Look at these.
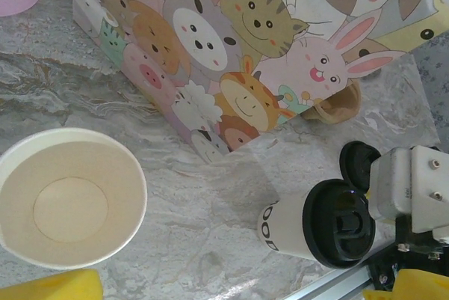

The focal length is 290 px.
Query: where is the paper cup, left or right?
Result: left
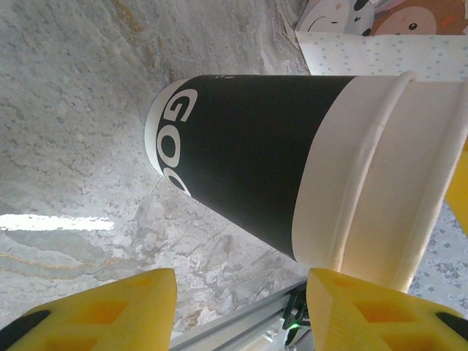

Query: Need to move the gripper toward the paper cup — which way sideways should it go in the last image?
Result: right
